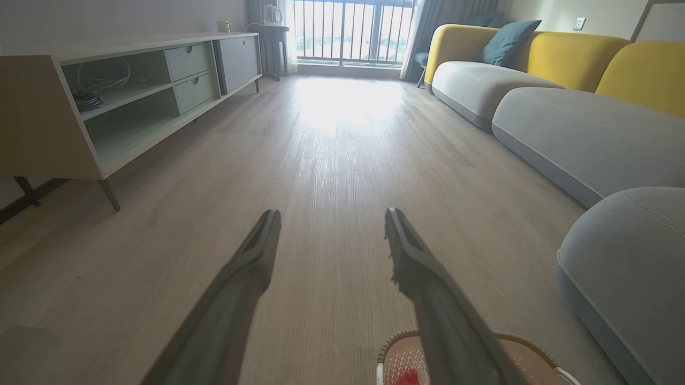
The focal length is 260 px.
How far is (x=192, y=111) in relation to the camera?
134.4cm

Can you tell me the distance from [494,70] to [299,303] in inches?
80.97

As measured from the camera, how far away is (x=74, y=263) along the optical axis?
2.321ft

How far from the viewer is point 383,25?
135.57 inches

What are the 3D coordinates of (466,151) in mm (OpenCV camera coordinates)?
(723, -188, 1480)

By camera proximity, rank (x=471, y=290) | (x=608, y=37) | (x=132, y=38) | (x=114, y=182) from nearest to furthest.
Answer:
(x=471, y=290), (x=114, y=182), (x=132, y=38), (x=608, y=37)

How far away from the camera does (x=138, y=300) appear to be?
2.061 feet

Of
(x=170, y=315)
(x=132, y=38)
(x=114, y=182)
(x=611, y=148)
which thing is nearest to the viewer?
(x=170, y=315)

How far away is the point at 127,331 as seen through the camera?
0.561 meters

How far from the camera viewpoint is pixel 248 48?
79.99 inches

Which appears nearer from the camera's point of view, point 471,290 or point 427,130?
point 471,290

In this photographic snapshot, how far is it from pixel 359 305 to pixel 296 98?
2.068 meters

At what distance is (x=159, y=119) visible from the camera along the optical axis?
118.8 cm

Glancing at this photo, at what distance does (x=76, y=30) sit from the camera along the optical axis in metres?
1.040

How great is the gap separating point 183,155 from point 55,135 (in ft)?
1.926

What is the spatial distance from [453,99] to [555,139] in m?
1.114

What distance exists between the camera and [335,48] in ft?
11.579

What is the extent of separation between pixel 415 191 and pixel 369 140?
57.3cm

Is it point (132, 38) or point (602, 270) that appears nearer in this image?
point (602, 270)

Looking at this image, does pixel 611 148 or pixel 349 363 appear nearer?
pixel 349 363

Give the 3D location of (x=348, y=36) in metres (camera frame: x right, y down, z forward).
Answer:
(0.108, -1.986, 3.475)

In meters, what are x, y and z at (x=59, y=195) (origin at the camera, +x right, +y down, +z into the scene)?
(-1.089, 0.045, 0.972)

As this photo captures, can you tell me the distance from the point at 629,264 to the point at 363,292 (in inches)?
21.67
